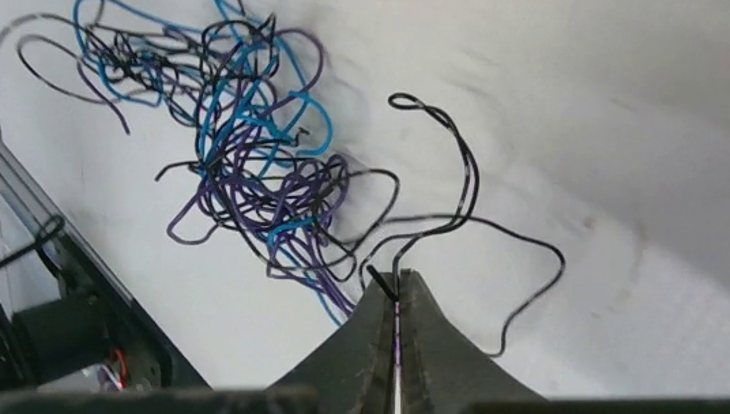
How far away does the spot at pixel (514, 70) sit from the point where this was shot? The camera is 186mm from the spot at pixel (514, 70).
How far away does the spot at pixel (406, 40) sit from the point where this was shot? The camera is 215mm from the spot at pixel (406, 40).
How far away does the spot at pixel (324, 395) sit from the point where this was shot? The camera is 73mm from the spot at pixel (324, 395).
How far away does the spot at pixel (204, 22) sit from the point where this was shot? The camera is 308mm from the spot at pixel (204, 22).
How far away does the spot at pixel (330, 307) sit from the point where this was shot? The camera is 283mm from the spot at pixel (330, 307).
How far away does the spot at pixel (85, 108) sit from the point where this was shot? The camera is 452mm from the spot at pixel (85, 108).
